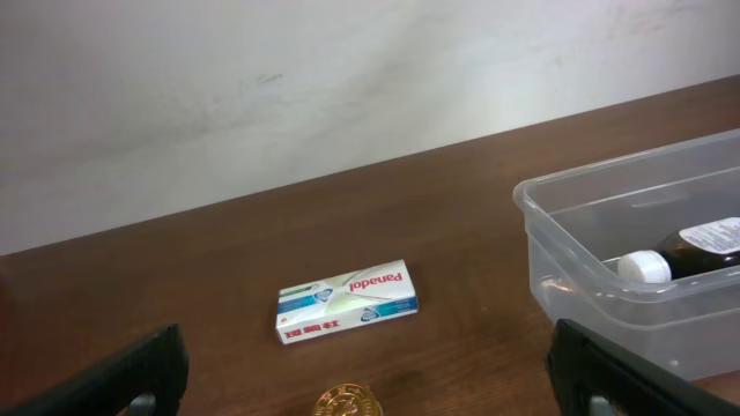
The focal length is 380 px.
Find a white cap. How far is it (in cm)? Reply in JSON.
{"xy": [643, 267], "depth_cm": 28.0}
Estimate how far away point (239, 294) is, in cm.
41.0
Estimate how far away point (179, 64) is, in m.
0.536
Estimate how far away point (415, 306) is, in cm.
32.6
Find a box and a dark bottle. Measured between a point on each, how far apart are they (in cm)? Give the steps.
Box: pixel (361, 298), depth ≈ 32.6 cm
Dark bottle: pixel (700, 250), depth ≈ 27.8 cm
Offset across the image ≈ 25.9 cm
Depth offset = 32.6 - 27.8 = 4.8 cm
Total distance = √(offset across the image² + depth offset²) = √(25.9² + 4.8²) = 26.3 cm
